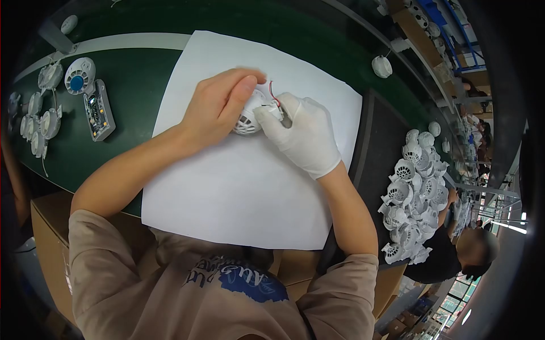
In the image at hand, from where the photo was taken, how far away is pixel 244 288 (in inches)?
8.65

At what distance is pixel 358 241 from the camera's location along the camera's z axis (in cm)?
26.3

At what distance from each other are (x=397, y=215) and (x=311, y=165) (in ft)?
0.915

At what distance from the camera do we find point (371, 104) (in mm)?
309

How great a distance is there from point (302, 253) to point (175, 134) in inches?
14.42

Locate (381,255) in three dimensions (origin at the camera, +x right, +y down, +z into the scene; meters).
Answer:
(0.317, 0.224, 0.363)

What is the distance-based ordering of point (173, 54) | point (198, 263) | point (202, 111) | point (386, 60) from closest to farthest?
1. point (202, 111)
2. point (173, 54)
3. point (198, 263)
4. point (386, 60)

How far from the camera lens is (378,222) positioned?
368 millimetres

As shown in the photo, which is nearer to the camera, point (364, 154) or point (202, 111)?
point (202, 111)

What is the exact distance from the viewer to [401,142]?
1.232 feet

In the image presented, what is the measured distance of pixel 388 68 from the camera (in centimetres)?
32.6

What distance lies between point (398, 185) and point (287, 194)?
0.322m

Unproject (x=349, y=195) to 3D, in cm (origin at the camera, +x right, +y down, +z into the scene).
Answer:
(13.2, 3.5, 25.4)

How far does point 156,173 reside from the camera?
21.2 centimetres

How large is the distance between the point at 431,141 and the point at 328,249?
0.431 m

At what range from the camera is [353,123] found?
32.7 centimetres

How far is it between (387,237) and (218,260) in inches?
17.07

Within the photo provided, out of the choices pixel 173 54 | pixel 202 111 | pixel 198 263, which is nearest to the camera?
pixel 202 111

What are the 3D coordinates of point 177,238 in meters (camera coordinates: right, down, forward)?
(-0.235, 0.172, 0.399)

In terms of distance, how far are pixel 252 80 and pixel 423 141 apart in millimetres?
509

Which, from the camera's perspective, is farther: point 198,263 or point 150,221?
point 198,263

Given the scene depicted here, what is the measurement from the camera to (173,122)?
22.9cm
